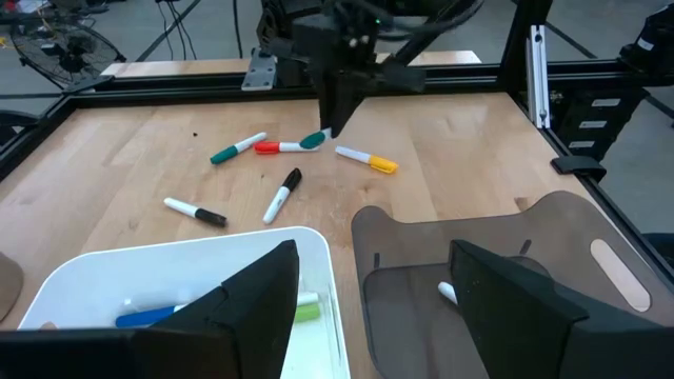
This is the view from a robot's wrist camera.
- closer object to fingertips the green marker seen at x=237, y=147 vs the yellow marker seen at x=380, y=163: the yellow marker
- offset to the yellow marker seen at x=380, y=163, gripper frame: 4.0 cm to the right, 5.6 cm down, 31.6 cm forward
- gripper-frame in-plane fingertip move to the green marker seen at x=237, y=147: 14.9 cm to the left, 4.4 cm down
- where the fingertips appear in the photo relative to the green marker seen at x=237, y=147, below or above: below
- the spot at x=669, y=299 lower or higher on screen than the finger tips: lower
